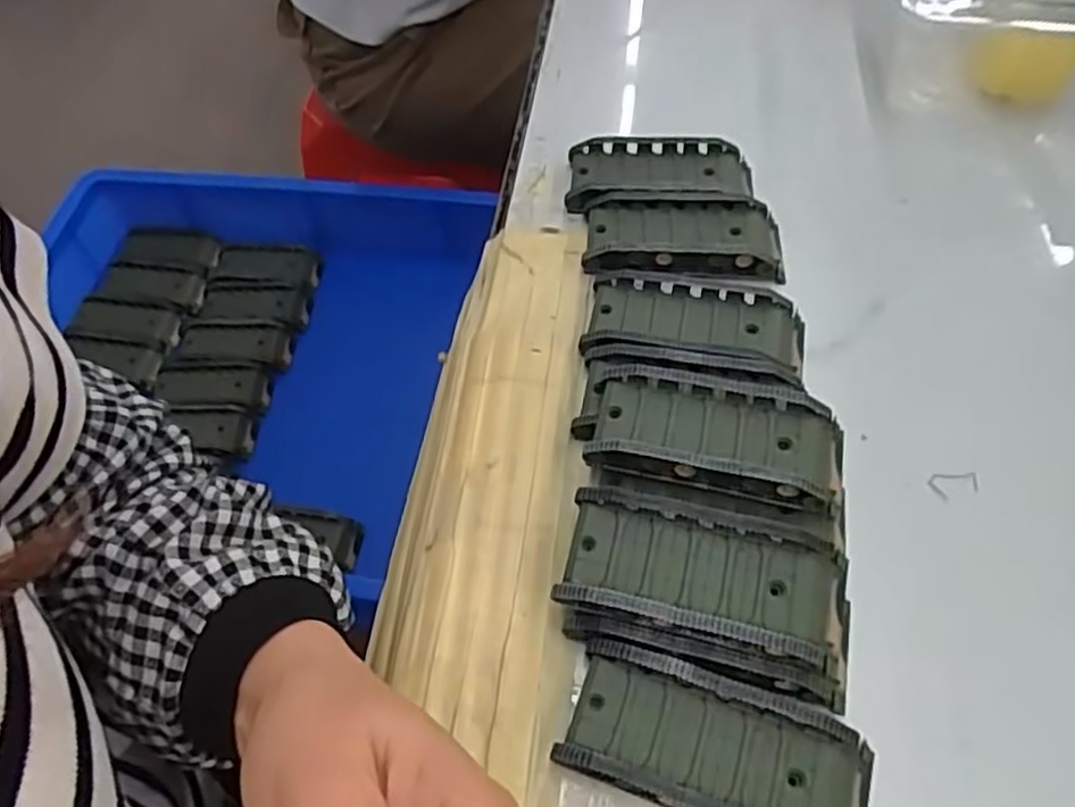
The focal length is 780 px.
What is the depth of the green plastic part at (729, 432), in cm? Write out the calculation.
Edge pixels: (597, 408), (841, 461)
Actual size: about 10.1 cm
Apparent size = sqrt((841 - 597)^2 + (461 - 408)^2) = 250 px
Depth = focal length * actual size / apparent size = 780 * 10.1 / 250 = 31.5 cm
